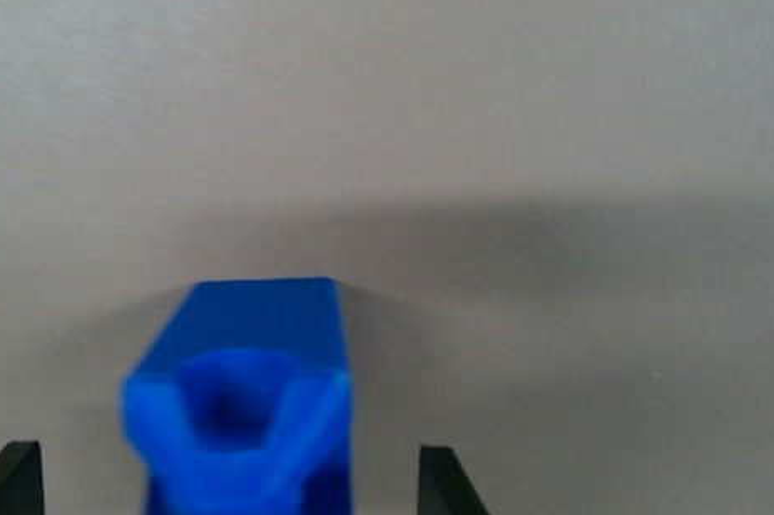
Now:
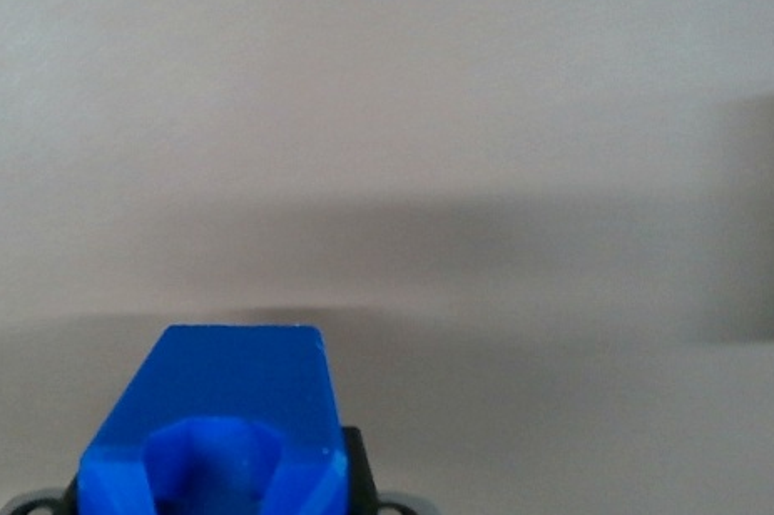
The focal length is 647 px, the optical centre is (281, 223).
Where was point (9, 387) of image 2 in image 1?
[114, 300]
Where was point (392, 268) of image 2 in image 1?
[573, 155]
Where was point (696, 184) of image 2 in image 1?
out of view
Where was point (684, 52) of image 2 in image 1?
out of view
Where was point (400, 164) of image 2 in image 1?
[585, 24]
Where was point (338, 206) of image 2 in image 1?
[507, 78]
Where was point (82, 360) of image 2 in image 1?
[198, 269]
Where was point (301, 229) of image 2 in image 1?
[462, 108]
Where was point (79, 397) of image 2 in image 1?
hidden
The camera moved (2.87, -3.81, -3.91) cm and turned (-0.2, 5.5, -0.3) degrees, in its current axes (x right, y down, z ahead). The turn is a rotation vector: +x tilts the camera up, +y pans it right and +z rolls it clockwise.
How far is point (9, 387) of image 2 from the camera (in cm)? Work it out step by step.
Same point in image 1: (114, 300)
Lens distortion: small
With the camera's turn undone = (114, 300) rotated by (0.2, -5.5, 0.3) degrees = (46, 299)
Disparity in y = 299 − 387 = -88 px
Pixels from centre = 299 − 223 = 76 px
Depth = (focal length × move down − pixels from centre × move ahead) / disparity = (647 × (-3.81) − 76 × (-3.91)) / (-88) = (-2465.07 − (-297.16)) / (-88) = -2167.91 / (-88) = 24.6 cm
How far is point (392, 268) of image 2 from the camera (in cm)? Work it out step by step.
Same point in image 1: (573, 155)
Lens distortion: small
With the camera's turn undone = (573, 155) rotated by (0.2, -5.5, 0.3) degrees = (502, 157)
Disparity in y = 157 − 268 = -111 px
Pixels from centre = 157 − 223 = -66 px
Depth = (focal length × move down − pixels from centre × move ahead) / disparity = (647 × (-3.81) − (-66) × (-3.91)) / (-111) = (-2465.07 − 258.06) / (-111) = -2723.13 / (-111) = 24.5 cm
